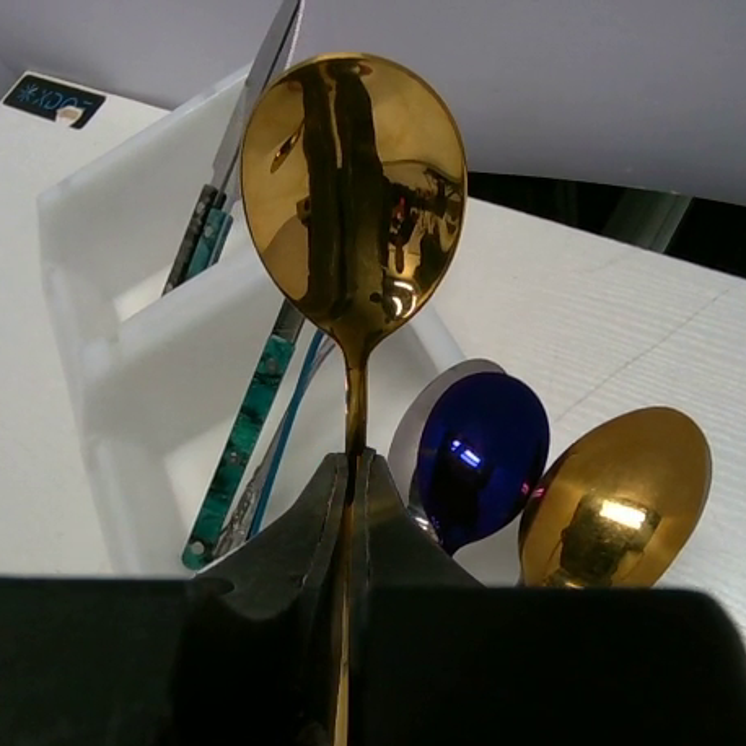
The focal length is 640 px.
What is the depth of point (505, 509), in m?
0.200
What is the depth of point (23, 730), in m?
0.030
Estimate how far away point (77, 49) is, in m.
0.473
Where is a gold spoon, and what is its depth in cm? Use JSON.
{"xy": [608, 517], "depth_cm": 18.4}
